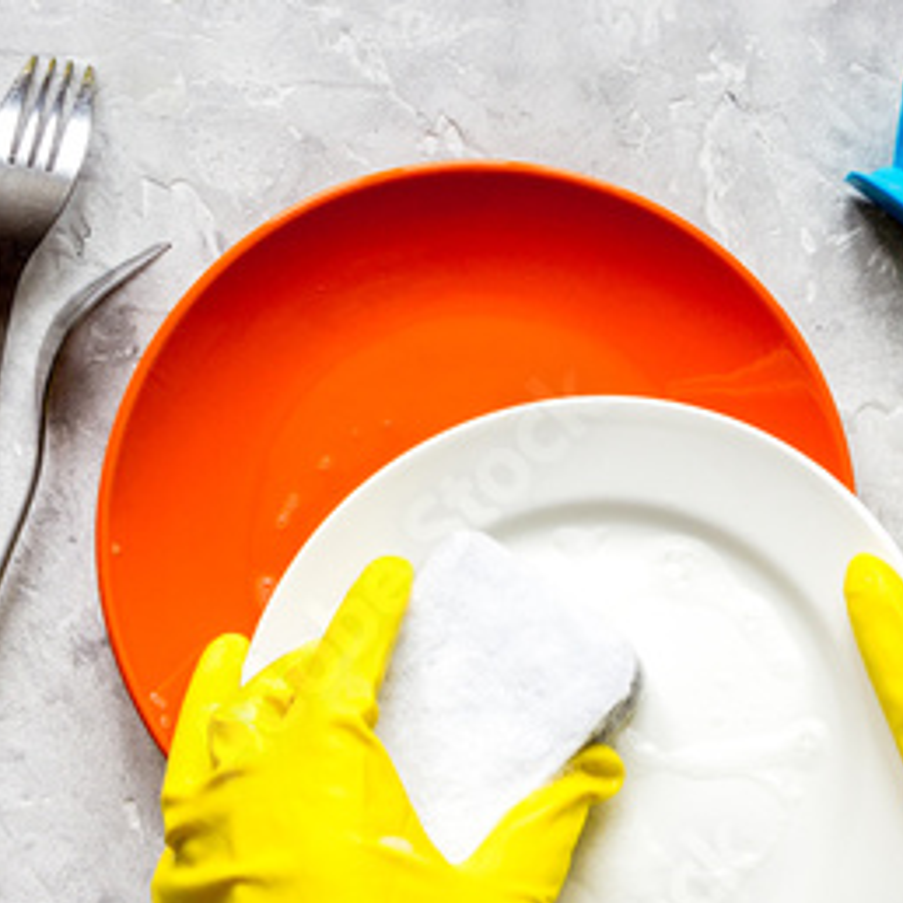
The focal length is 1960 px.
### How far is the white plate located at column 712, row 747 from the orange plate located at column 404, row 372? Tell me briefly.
About 14.6cm.

